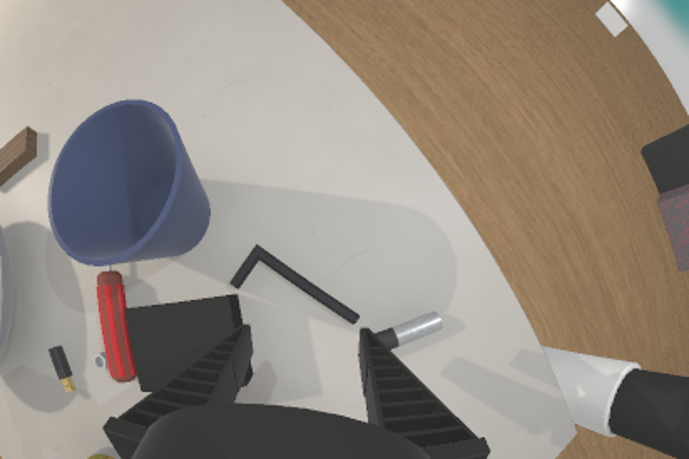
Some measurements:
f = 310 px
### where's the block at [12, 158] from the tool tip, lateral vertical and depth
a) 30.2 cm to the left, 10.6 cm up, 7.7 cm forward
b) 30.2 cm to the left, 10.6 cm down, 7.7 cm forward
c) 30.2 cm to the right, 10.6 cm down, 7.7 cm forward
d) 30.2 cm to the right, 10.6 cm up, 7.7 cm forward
a)

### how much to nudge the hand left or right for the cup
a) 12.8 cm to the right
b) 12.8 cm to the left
b)

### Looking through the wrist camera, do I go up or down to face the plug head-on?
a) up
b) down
b)

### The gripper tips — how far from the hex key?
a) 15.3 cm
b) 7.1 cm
b)

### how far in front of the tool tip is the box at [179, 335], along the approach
3.0 cm

